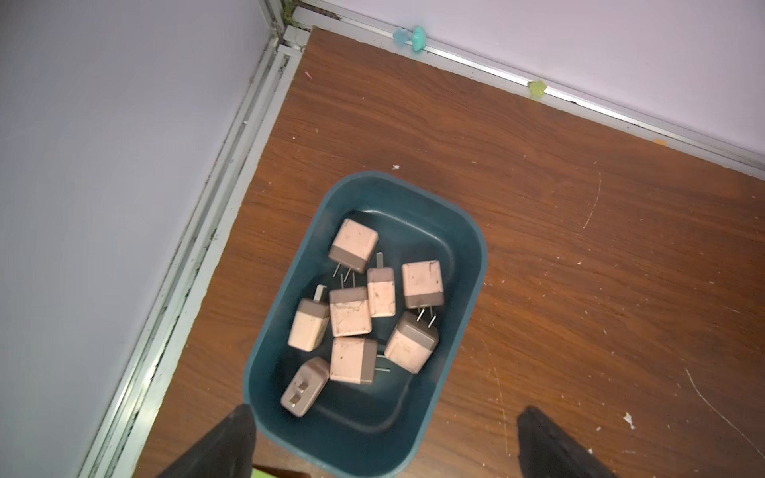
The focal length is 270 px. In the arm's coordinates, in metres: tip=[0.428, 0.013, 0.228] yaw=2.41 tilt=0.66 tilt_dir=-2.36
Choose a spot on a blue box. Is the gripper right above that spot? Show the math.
Blue box: at (465, 244)
Spot straight below the gripper: (374, 334)
Error right in the picture: about 0.095 m
Error up in the picture: about 0.088 m
Picture right, in the arm's axes = (cos(yaw), sin(yaw)) = (cos(2.41), sin(2.41)) = (-0.744, 0.668)
Picture up, in the arm's axes = (-sin(yaw), cos(yaw)) = (-0.668, -0.744)
Move = error right * picture right + error up * picture up = 0.095 * (-0.744, 0.668) + 0.088 * (-0.668, -0.744) = (-0.129, -0.002) m
New position = tip + move = (0.428, 0.013) + (-0.129, -0.002) = (0.299, 0.011) m
Length of the move = sqrt((-0.129)^2 + (-0.002)^2) = 0.129 m
Lined up (within 0.02 m)? 0.129 >= 0.02, so no
